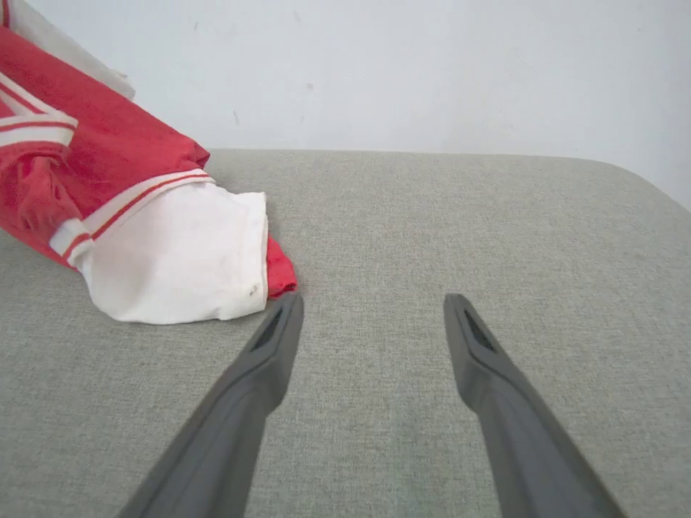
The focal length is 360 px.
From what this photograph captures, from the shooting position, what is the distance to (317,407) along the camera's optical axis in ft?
0.553

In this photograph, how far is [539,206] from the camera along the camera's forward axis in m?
0.304

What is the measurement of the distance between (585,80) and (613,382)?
511mm

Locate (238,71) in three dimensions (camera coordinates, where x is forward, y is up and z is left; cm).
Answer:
(56.0, 27.9, 15.7)

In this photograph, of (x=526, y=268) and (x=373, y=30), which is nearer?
(x=526, y=268)

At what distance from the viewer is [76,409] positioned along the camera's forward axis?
6.87 inches

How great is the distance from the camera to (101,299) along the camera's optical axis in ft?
0.685

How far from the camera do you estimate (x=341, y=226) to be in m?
0.279

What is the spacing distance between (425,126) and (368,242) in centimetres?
37.9

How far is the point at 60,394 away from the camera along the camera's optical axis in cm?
18.0

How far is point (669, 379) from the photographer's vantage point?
16.4 cm

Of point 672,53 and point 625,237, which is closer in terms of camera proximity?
point 625,237

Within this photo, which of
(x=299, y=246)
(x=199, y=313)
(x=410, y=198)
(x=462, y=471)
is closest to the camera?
(x=462, y=471)

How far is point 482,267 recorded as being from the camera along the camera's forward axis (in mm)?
237

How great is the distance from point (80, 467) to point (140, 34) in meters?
0.598

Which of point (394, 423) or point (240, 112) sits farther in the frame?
point (240, 112)

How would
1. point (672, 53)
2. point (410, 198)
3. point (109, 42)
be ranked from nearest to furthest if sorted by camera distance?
point (410, 198)
point (672, 53)
point (109, 42)

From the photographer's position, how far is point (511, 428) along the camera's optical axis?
65 millimetres

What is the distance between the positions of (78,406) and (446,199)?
290 millimetres

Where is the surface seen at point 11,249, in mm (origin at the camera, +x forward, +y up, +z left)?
(275, 7, 246)

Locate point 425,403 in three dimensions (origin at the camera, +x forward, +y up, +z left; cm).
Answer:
(16.6, -7.1, -3.9)

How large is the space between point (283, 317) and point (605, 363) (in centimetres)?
18.1

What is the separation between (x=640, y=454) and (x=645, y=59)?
580 mm
